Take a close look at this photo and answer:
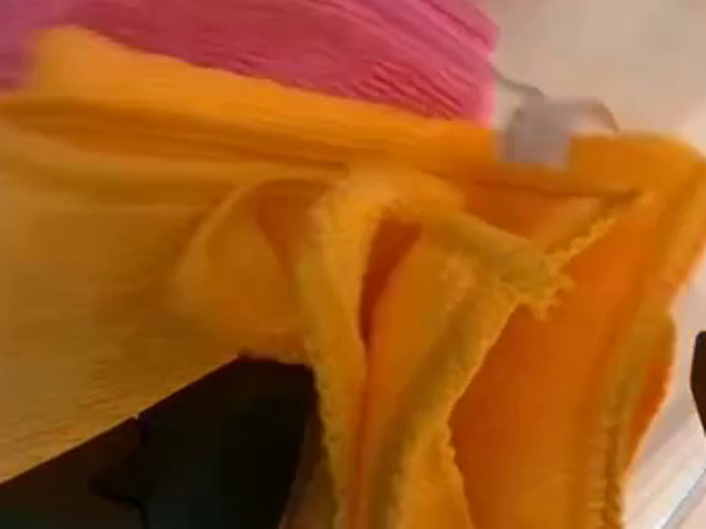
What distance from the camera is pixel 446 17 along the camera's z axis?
148 millimetres

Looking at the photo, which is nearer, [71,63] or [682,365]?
[71,63]

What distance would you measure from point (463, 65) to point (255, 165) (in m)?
0.061

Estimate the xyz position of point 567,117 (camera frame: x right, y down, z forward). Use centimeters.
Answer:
(6.0, -4.1, 18.2)

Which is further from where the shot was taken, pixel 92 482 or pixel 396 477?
pixel 396 477

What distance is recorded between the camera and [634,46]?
17.9 cm

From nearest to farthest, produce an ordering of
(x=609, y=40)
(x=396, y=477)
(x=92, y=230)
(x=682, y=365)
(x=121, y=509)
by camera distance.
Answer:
(x=121, y=509) < (x=396, y=477) < (x=92, y=230) < (x=609, y=40) < (x=682, y=365)

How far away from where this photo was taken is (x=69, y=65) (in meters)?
0.112

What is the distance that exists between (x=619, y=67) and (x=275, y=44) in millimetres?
103

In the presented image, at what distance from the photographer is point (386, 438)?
0.311 ft

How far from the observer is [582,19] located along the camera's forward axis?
0.169 m

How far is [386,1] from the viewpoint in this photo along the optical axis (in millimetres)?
139

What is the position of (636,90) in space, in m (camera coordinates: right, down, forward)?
(0.083, -0.051, 0.187)

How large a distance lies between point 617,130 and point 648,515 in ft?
0.656

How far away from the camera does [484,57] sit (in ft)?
0.514

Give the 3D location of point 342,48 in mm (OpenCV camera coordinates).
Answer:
(-2, -44, 138)

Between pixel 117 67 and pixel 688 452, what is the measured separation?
285 millimetres

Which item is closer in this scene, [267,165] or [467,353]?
[467,353]

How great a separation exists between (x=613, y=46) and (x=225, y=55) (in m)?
0.108

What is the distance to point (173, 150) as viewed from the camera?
0.382 ft

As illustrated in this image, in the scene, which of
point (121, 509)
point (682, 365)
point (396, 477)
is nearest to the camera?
point (121, 509)

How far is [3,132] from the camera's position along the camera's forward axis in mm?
111

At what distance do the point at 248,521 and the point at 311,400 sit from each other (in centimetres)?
2.0
